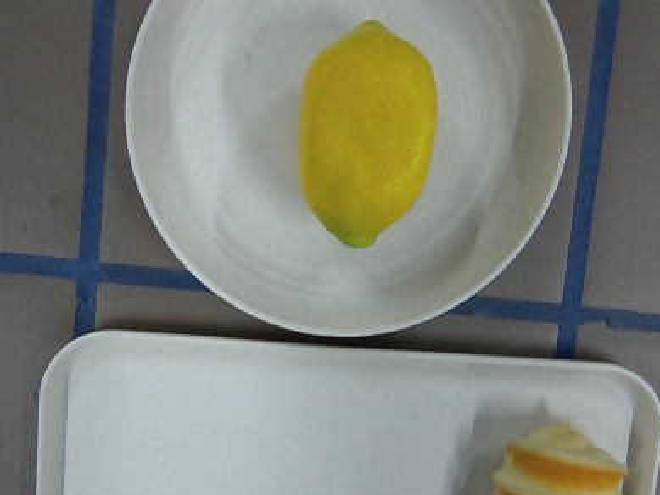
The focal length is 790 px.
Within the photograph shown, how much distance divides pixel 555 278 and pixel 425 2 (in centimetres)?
14.7

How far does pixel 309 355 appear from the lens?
0.386 m

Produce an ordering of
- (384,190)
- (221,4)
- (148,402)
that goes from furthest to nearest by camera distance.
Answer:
(148,402) > (221,4) > (384,190)

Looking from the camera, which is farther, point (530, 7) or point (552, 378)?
point (552, 378)

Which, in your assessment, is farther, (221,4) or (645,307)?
(645,307)

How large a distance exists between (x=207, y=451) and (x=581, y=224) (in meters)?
0.214

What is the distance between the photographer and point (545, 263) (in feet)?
1.294

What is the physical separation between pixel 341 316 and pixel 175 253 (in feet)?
0.273

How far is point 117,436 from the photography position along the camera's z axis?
0.383 meters

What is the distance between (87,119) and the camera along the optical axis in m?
0.367

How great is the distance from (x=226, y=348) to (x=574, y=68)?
213 mm

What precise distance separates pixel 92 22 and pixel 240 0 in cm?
7.0

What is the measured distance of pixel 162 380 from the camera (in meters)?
0.382

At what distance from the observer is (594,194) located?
0.392 m

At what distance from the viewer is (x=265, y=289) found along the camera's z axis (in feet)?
1.213

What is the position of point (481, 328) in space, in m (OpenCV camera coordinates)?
(0.074, 0.040, 0.395)

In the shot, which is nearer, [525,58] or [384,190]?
[384,190]

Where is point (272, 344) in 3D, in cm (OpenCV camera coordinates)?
(-2.8, 4.8, 38.4)

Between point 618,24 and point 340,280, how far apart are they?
0.583 ft

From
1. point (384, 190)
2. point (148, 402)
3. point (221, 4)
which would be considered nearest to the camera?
point (384, 190)

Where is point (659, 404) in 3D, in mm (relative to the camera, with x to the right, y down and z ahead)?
(161, 77, 399)

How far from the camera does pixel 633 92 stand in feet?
1.271

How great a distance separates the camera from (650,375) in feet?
1.335
